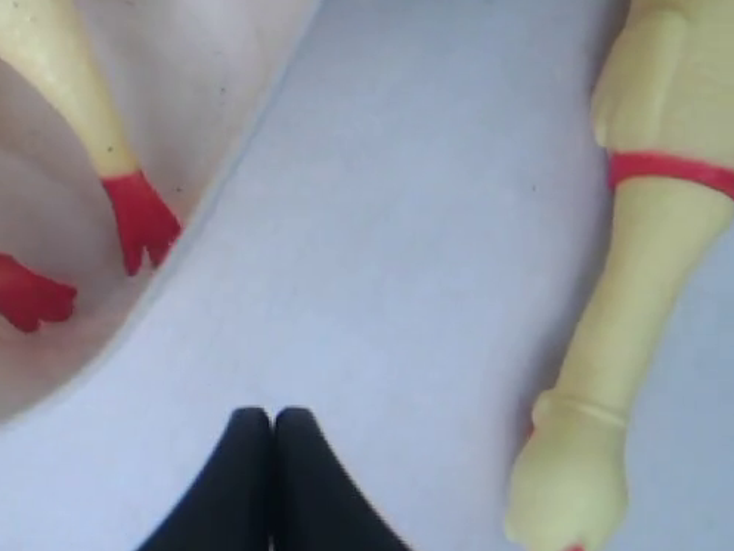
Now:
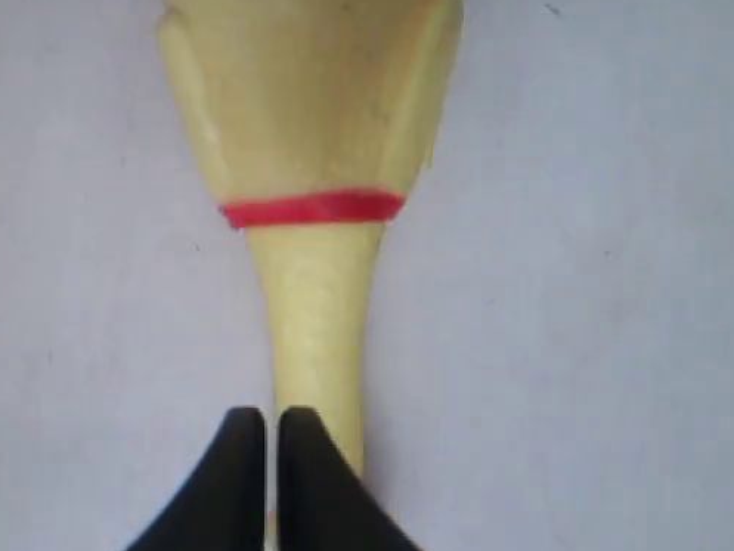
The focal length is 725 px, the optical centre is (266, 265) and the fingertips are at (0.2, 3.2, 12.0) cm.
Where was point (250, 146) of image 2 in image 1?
[695, 118]
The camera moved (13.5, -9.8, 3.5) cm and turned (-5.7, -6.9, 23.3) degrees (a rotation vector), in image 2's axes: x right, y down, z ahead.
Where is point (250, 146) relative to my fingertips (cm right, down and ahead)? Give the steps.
In image 1: (695, 118)
Lens distortion: small
Corrected for the turn = (695, 118) rotated by (5.7, 6.9, -23.3) degrees = (717, -170)
Disparity in x = 717 - 250 = 467 px
Pixels from centre = 717 - 266 = 451 px
Depth = (focal length * move right - pixels from centre * move ahead) / disparity = (725 * 13.5 - 451 * 3.5) / 467 = (9787.5 - 1578.5) / 467 = 8209 / 467 = 17.6 cm
Right of the camera = (x - centre x) * depth / focal length = (250 - 266) * 17.6 / 725 = -0.4 cm
Down from the camera = (y - centre y) * depth / focal length = (146 - 265) * 17.6 / 725 = -2.9 cm
From the fingertips = (right, down, depth) - fingertips = (-0.4, -2.9, 17.6) - (0.2, 3.2, 12.0) = (-0.6, -6.1, 5.6) cm
Would closing now pinch that exact spot? no
